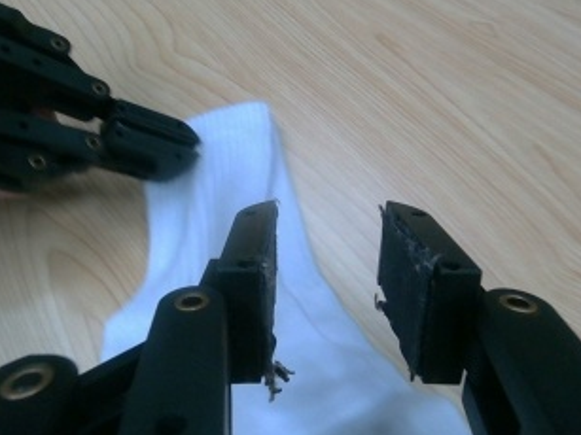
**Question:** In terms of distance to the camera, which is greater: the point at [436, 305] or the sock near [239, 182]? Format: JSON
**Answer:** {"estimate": "sock near [239, 182]"}

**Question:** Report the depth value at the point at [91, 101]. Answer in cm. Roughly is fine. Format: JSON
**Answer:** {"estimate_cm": 18}

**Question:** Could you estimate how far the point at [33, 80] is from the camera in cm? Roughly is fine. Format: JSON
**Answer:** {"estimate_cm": 16}

